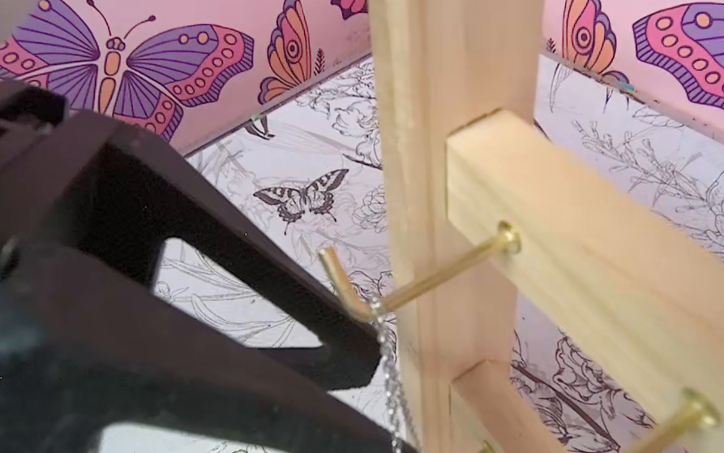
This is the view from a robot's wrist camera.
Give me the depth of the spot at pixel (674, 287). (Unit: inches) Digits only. 3.1
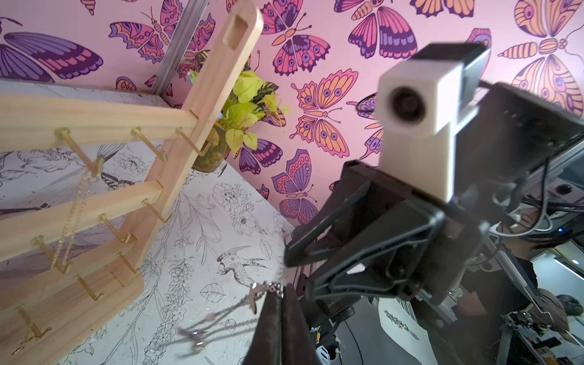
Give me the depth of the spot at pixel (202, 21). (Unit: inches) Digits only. 25.8
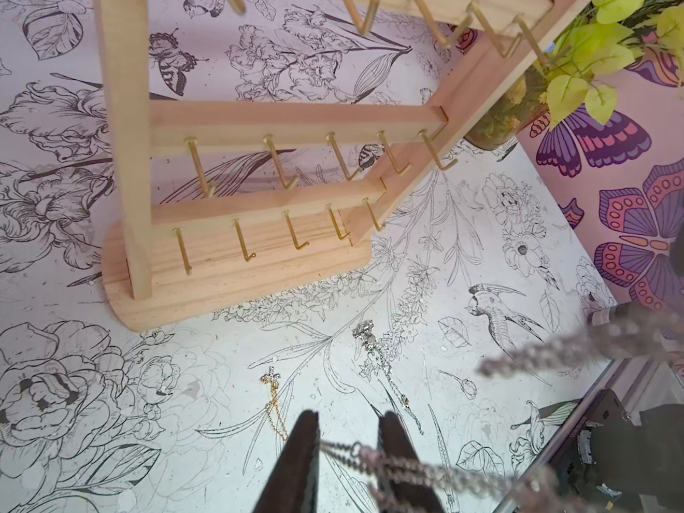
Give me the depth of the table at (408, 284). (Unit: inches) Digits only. 16.4
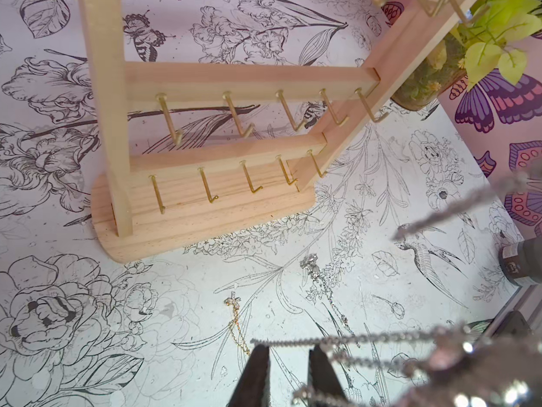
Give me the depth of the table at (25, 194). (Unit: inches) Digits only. 11.1
